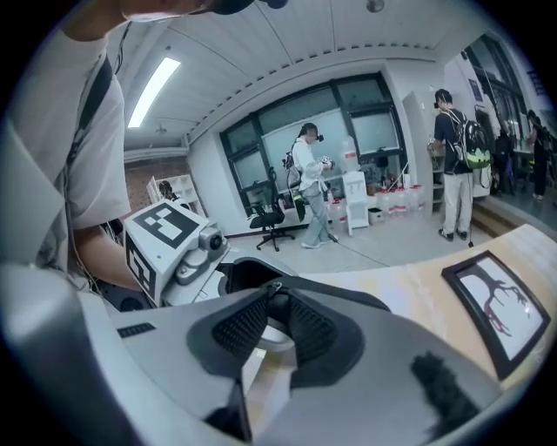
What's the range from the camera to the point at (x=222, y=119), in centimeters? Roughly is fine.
212 centimeters
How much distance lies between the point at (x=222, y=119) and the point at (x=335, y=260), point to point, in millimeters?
3191 millimeters
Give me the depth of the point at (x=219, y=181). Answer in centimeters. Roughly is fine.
267 centimeters
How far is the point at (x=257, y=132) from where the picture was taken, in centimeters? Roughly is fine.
234 centimeters
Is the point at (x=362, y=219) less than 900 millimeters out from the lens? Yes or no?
No
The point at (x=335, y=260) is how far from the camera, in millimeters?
1400 millimeters
